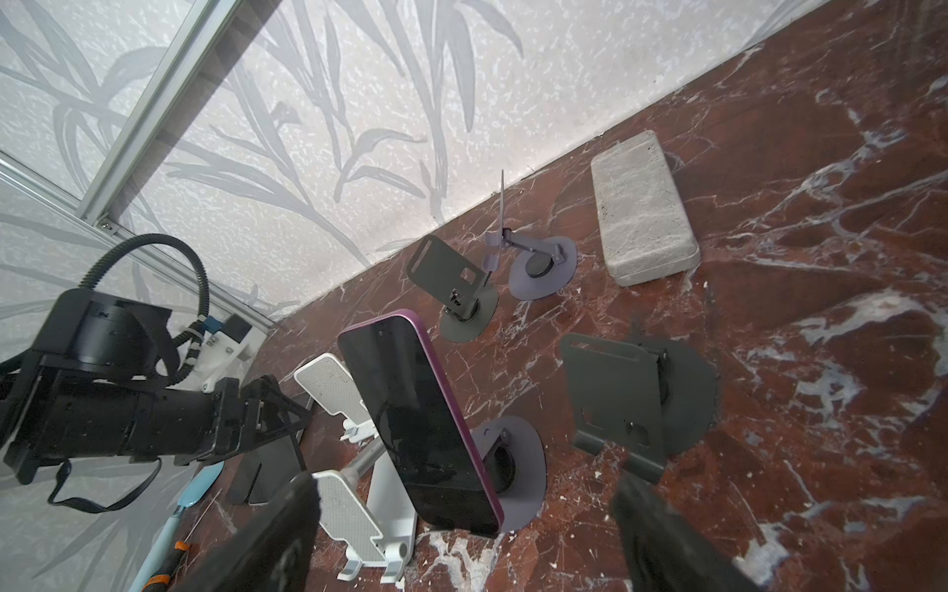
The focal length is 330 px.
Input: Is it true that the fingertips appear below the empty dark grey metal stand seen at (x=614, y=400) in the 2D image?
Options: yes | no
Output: yes
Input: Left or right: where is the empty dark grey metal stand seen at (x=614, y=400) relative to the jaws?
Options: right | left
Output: right
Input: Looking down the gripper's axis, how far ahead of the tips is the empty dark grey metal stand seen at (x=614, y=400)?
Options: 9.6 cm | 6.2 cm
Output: 9.6 cm
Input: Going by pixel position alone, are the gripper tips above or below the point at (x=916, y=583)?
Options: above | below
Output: above
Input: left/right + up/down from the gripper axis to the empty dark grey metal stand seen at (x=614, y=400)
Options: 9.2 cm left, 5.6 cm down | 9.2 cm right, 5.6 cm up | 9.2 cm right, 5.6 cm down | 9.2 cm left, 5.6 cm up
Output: 9.2 cm right, 5.6 cm down
